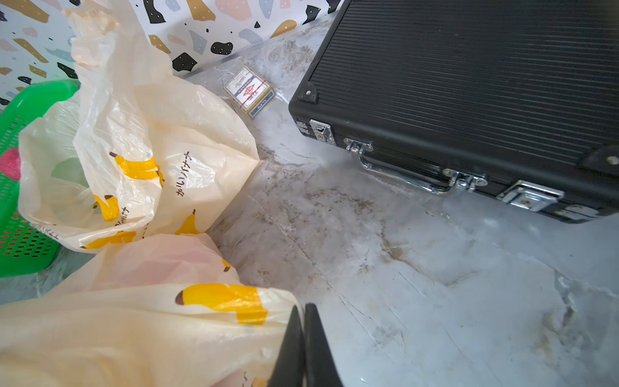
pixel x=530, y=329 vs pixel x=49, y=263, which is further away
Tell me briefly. It's pixel x=49, y=263.
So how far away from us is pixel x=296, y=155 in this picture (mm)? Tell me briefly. Around 312 millimetres.
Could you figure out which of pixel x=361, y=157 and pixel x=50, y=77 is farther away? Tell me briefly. Pixel x=50, y=77 is deeper.
